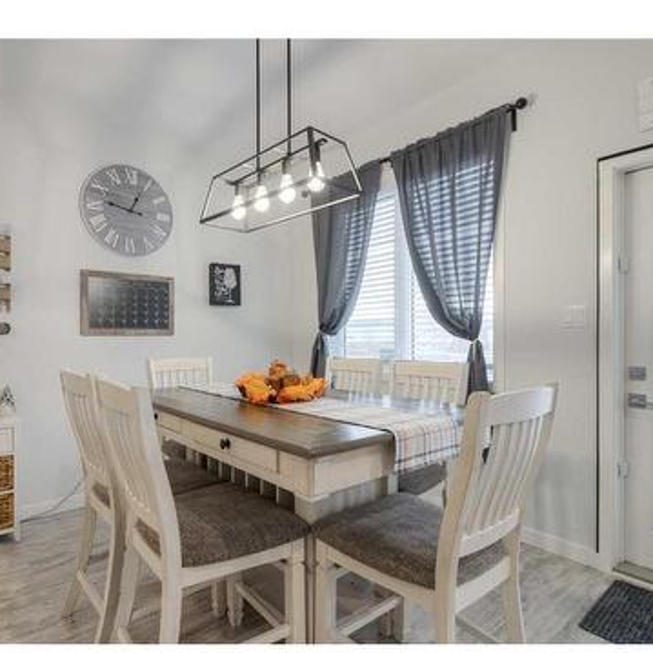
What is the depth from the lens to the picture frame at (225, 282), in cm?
359.2
